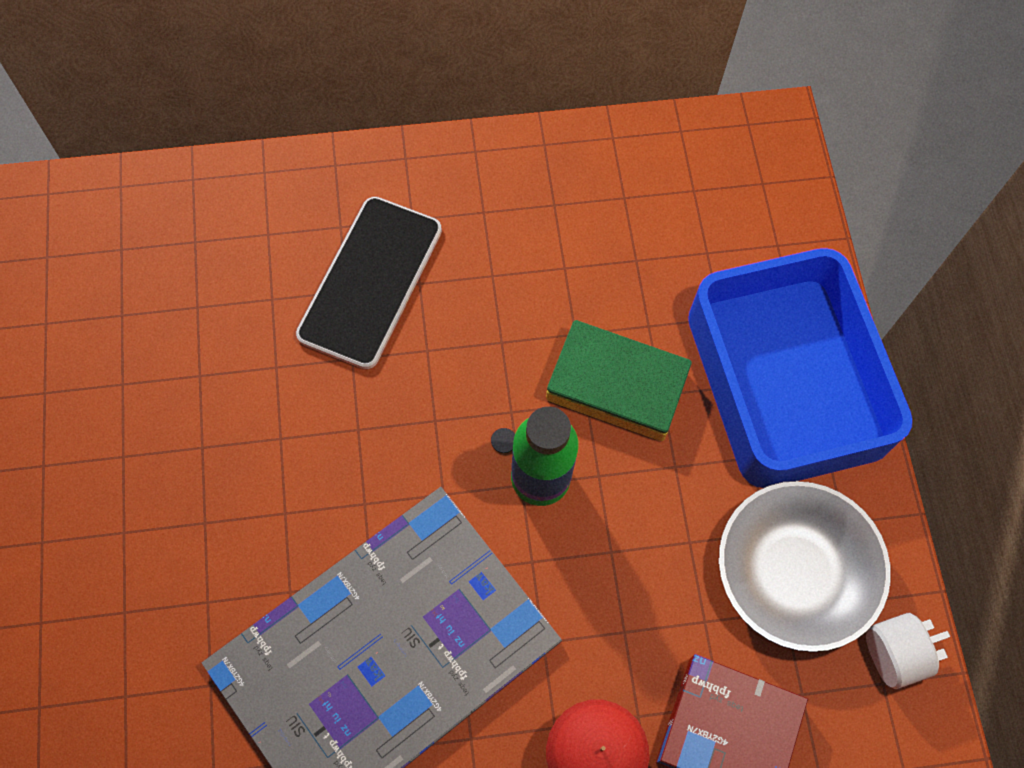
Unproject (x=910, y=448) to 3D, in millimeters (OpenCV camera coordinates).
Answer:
(550, 89, 1602)

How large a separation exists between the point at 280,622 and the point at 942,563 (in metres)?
1.025

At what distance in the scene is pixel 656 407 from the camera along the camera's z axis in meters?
0.882

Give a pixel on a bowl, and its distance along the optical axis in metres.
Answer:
(804, 566), 0.861 metres

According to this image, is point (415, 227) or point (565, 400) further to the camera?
point (415, 227)

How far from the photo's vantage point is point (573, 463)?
814mm

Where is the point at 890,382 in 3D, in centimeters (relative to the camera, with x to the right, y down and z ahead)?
(28.4, -0.1, 87.0)

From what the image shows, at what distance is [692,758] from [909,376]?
0.931 m

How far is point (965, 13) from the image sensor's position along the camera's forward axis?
7.190ft

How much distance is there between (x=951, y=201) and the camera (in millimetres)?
2040

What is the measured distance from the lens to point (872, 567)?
0.847 meters

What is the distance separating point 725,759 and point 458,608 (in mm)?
212

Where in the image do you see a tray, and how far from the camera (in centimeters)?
[797,368], 92.0 centimeters

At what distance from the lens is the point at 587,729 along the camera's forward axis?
0.759 meters

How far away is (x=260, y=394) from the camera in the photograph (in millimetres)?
905

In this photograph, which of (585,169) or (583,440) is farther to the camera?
(585,169)

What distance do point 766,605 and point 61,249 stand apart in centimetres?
62.5

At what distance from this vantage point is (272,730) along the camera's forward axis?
804 mm
